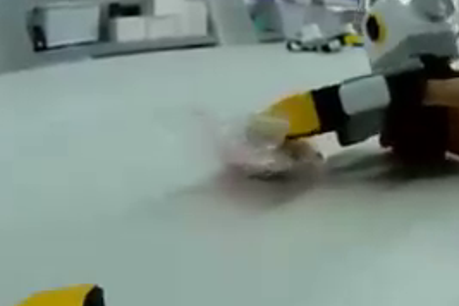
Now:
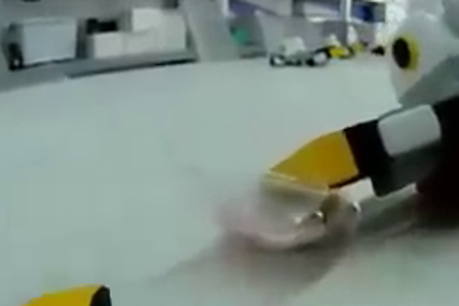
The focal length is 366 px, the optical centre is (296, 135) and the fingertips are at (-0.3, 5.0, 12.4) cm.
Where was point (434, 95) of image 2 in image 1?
[391, 67]
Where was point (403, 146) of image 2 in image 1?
[358, 107]
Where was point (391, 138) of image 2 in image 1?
[348, 100]
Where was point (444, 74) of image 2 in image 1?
[403, 50]
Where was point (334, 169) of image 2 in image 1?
[301, 122]
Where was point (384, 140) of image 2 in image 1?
[342, 101]
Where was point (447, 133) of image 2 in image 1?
[395, 98]
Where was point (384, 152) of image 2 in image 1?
[342, 111]
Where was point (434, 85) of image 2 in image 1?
[393, 59]
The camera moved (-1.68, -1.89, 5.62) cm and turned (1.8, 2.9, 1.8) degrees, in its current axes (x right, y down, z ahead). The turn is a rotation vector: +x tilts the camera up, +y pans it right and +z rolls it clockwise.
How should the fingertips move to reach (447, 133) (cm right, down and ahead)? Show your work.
In image 1: (395, 98)
Lens distortion: too large to triangulate
Depth by eye ≈ 16.3 cm
Right of the camera ≈ 7.2 cm
Down from the camera ≈ -0.1 cm
Offset = (right, down, depth) − fingertips = (7.2, -0.1, 16.3) − (-0.3, 5.0, 12.4) = (7.5, -5.1, 3.9) cm
Is that point where the fingertips would close? no
